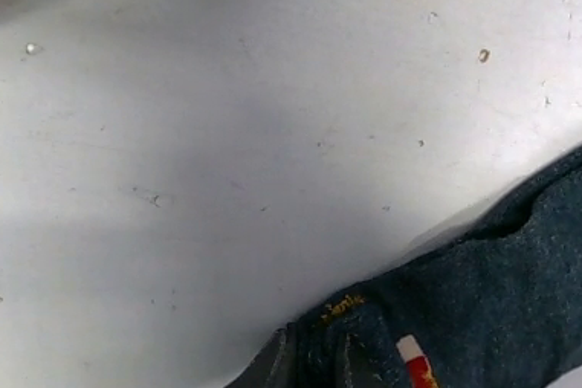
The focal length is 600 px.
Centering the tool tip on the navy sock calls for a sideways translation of 6 cm to the right.
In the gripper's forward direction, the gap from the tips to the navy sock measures 2 cm.
